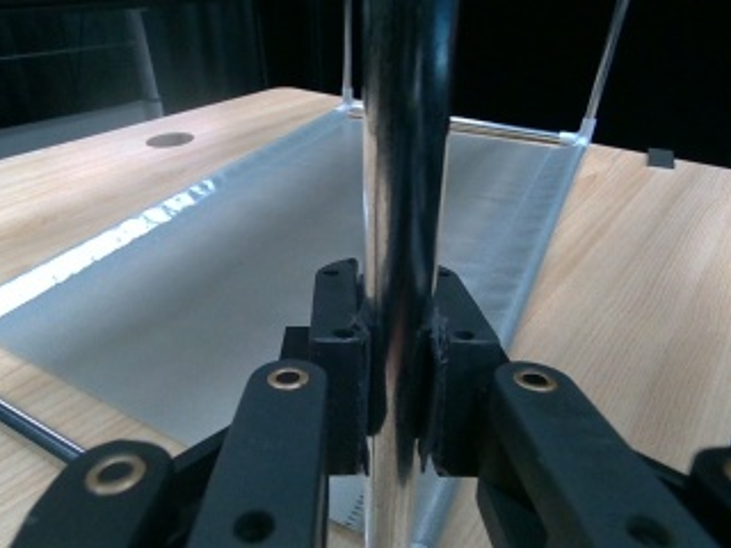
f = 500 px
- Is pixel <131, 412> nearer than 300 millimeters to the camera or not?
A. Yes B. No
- A
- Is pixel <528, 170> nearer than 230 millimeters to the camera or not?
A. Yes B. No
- B
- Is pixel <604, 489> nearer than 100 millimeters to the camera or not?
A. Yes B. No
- A
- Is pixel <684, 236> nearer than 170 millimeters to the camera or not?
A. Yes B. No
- B
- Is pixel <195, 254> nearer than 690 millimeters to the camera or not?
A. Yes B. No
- A
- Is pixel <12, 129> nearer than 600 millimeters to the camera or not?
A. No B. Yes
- A
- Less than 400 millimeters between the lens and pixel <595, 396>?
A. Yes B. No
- A
